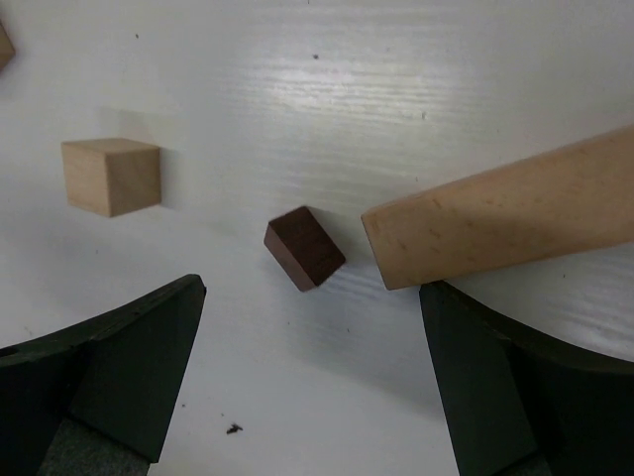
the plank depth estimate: 4.7 in.
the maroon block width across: 1.1 in.
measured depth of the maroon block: 5.8 in.
